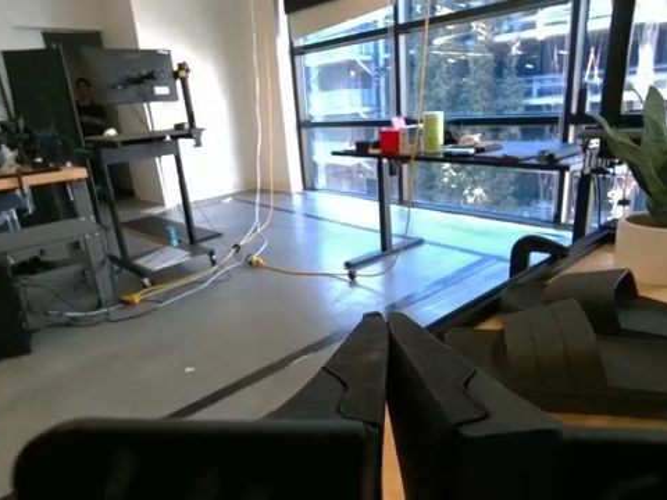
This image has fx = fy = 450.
The lateral move that lines the hand up with the strap near (x=555, y=360) is 6 in to the right.
The lateral move that lines the hand up with the textured footbed near (x=644, y=324) is 11 in to the right.
The lateral move that lines the hand up with the black slide near (x=580, y=372) is 7 in to the right.
